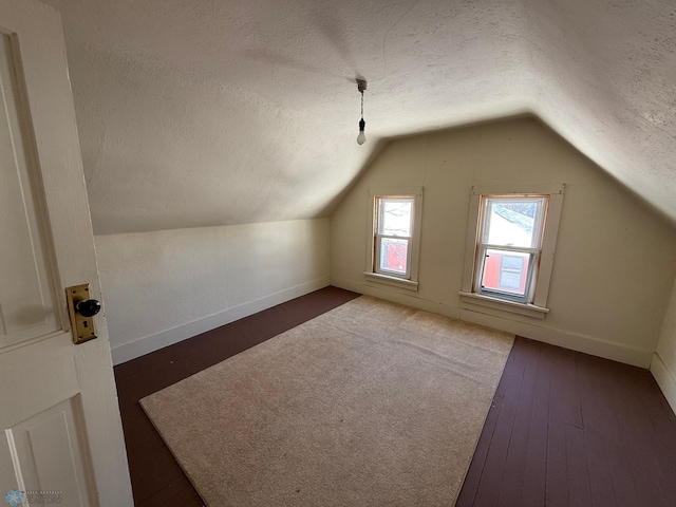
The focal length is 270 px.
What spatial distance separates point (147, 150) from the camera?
6.00 ft

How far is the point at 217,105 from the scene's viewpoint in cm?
179

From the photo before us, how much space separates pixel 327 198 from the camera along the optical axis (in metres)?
3.82

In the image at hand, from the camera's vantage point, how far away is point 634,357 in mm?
2426

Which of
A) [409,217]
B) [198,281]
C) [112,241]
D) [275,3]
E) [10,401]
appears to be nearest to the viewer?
[10,401]

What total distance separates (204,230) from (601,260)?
12.7 ft

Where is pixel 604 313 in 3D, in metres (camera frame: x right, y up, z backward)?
(2.43, -0.54, -2.49)

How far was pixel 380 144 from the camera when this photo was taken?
3.43m

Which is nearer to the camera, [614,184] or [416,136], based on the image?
[614,184]

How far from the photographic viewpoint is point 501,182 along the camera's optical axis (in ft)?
9.31

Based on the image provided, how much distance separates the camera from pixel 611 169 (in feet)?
6.82

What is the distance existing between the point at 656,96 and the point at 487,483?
183cm

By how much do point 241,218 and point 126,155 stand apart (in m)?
1.41

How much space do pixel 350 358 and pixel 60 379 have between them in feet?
6.65

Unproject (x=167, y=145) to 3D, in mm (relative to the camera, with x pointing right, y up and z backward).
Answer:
(-1167, 741, -1871)

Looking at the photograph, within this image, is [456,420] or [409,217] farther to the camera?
[409,217]

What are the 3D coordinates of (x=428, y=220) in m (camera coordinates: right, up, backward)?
(1.12, 0.41, -3.38)

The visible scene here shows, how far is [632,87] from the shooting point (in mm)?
961

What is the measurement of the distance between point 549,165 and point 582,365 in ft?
6.09

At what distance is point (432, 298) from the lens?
11.5ft

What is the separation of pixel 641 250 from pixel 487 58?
2.19 metres

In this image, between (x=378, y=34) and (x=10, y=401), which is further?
(x=378, y=34)

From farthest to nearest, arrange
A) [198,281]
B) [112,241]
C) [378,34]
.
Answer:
[198,281] → [112,241] → [378,34]
